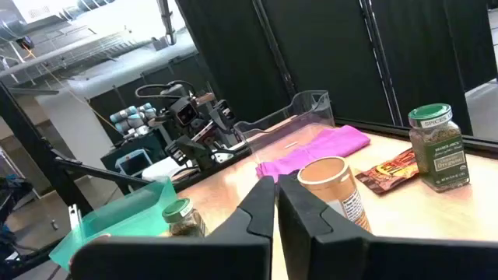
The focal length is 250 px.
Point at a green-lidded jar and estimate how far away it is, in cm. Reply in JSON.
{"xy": [436, 140], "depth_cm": 30.5}
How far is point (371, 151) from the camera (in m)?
0.498
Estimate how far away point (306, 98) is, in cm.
77.6
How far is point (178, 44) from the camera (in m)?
4.814
